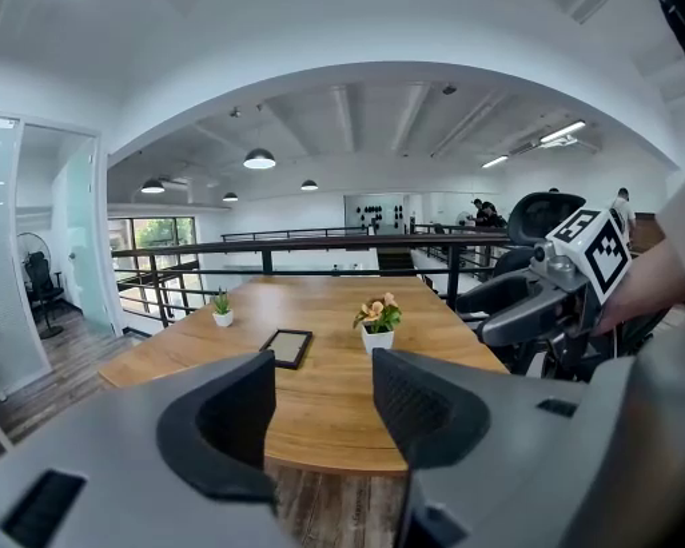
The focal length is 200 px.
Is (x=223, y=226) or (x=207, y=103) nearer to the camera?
(x=207, y=103)

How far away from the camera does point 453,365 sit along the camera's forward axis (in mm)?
70

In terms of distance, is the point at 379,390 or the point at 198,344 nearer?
the point at 379,390

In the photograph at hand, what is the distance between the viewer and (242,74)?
0.959 metres

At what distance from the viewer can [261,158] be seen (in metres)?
2.537

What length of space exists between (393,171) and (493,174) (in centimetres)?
320.2

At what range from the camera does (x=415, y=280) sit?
3.568 feet

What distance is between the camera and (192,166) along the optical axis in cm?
389.1

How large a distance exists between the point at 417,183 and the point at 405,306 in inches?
218.64

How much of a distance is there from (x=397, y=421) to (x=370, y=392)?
0.350m

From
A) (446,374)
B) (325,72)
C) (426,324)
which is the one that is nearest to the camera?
(446,374)

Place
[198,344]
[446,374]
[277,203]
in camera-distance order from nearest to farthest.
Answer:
[446,374] < [198,344] < [277,203]

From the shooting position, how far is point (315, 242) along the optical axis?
49.17 inches

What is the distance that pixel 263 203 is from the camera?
558.7 cm

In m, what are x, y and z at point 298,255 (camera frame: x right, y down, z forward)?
(-1.316, -0.534, 5.892)

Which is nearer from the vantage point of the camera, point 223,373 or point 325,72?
point 223,373

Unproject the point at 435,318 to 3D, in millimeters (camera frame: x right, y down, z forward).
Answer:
(317, 155, 659)

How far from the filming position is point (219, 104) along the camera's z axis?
1101mm

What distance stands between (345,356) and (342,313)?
24.2cm

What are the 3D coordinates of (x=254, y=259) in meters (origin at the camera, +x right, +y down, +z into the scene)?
(-2.821, -0.421, 6.065)

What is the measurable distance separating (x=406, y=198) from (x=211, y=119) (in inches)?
210.76

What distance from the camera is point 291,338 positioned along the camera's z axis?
549 millimetres

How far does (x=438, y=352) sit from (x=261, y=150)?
3259 mm
